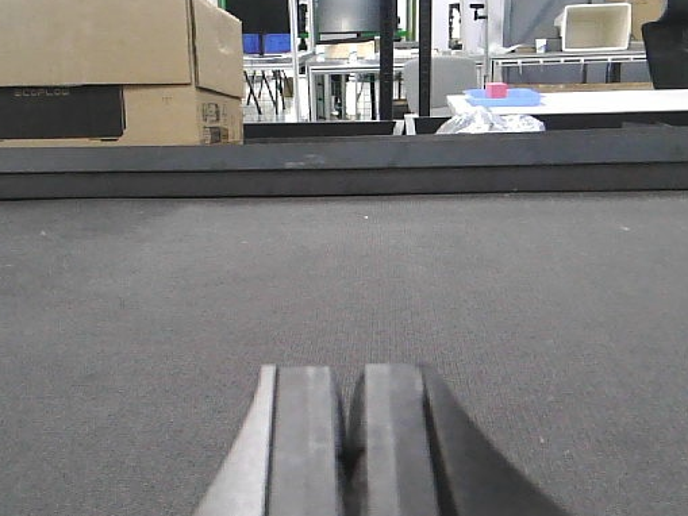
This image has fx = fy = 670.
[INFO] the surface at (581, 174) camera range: 89.1cm
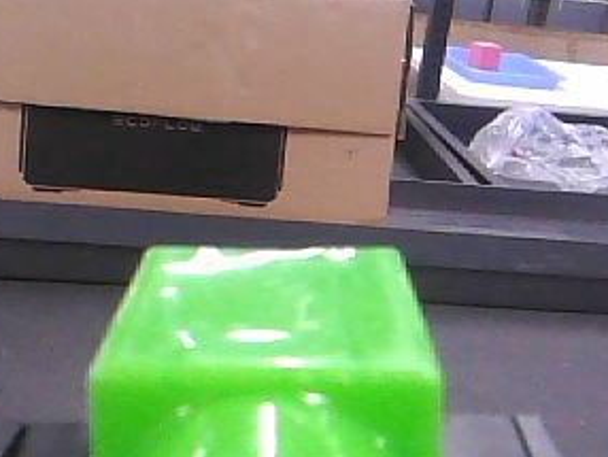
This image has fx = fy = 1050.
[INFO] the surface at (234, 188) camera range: 96.0cm
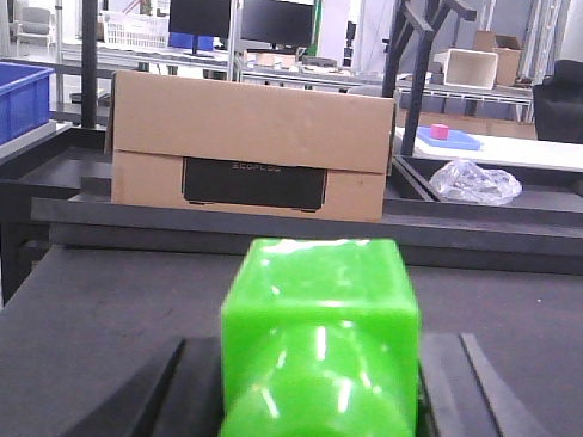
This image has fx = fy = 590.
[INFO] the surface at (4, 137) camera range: 148.2cm
